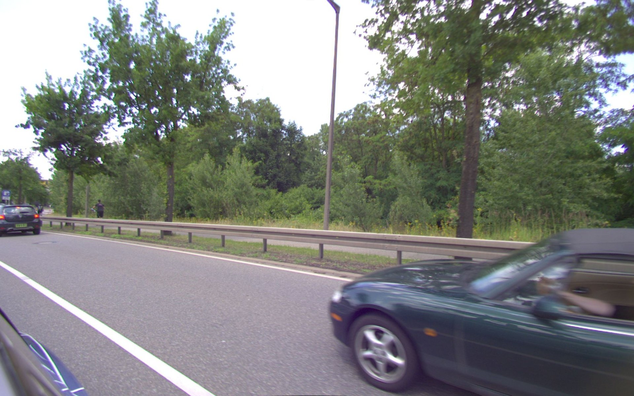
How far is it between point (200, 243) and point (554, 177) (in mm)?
12963

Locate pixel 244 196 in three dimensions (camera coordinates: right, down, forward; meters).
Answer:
(-4.54, -0.01, 22.16)

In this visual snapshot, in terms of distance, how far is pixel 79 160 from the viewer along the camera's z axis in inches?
920

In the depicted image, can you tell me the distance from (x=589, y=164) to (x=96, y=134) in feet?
85.6

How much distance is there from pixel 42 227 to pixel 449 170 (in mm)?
21722

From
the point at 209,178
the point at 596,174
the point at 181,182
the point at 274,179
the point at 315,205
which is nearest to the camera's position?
the point at 596,174

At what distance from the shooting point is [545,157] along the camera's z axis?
11.0 meters

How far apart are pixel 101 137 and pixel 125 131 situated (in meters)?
9.25

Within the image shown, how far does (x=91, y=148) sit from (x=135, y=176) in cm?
752

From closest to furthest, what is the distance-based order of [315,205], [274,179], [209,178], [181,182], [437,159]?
[437,159]
[209,178]
[315,205]
[274,179]
[181,182]

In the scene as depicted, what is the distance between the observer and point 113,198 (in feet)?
113

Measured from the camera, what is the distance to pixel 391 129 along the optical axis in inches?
830

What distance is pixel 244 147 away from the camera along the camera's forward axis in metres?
30.3

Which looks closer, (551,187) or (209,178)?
(551,187)

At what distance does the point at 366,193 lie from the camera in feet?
52.0

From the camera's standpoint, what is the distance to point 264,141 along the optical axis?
1216 inches

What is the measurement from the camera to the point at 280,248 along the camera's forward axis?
33.0 ft

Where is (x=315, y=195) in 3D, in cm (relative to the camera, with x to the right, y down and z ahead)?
(31, -13, 2742)

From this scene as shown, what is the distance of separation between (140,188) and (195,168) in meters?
4.90

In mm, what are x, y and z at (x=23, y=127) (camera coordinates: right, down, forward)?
(-17507, -4095, 19968)

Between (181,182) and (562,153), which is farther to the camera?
(181,182)

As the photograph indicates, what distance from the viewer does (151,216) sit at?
26794 mm

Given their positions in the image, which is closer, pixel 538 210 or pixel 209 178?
pixel 538 210
